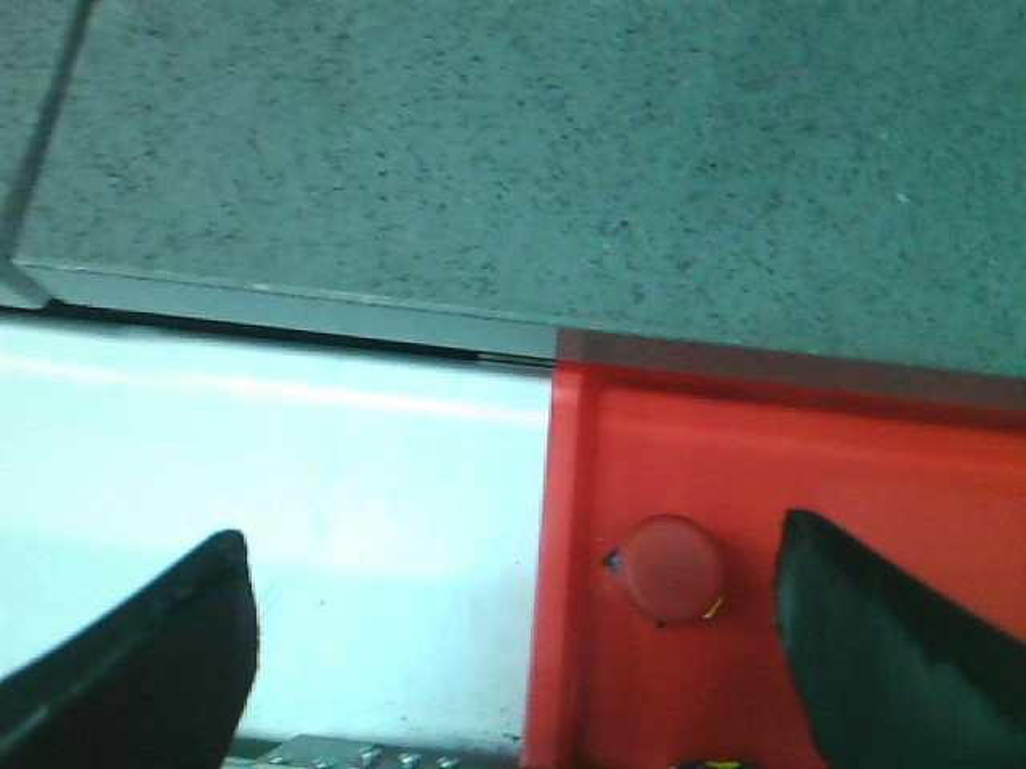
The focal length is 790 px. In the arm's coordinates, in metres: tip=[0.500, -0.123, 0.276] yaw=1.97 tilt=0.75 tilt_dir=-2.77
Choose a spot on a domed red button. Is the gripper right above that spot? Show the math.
Domed red button: at (667, 564)
Spot straight below the gripper: (517, 653)
Offset right in the image ≈ 0.053 m
Offset up in the image ≈ 0.025 m
Image right, in the arm's axes = (cos(yaw), sin(yaw)) = (cos(1.97), sin(1.97)) = (-0.389, 0.921)
Image up, in the arm's axes = (-sin(yaw), cos(yaw)) = (-0.921, -0.389)
Move = offset right × image right + offset up × image up = 0.053 × (-0.389, 0.921) + 0.025 × (-0.921, -0.389) = (-0.044, 0.039) m
Target = tip + move = (0.500, -0.123) + (-0.044, 0.039) = (0.456, -0.084) m
Length of the move = √((-0.044)² + 0.039²) = 0.059 m
Lined up (within 0.02 m)? 0.059 ≥ 0.02, so no
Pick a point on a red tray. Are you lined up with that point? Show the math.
Red tray: at (924, 481)
Spot straight below the gripper: (517, 653)
Offset right in the image ≈ 0.188 m
Offset up in the image ≈ 0.072 m
Image right, in the arm's axes = (cos(yaw), sin(yaw)) = (cos(1.97), sin(1.97)) = (-0.389, 0.921)
Image up, in the arm's axes = (-sin(yaw), cos(yaw)) = (-0.921, -0.389)
Move = offset right × image right + offset up × image up = 0.188 × (-0.389, 0.921) + 0.072 × (-0.921, -0.389) = (-0.139, 0.145) m
Target = tip + move = (0.500, -0.123) + (-0.139, 0.145) = (0.361, 0.022) m
Length of the move = √((-0.139)² + 0.145²) = 0.201 m
Lined up (within 0.02 m)? 0.201 ≥ 0.02, so no
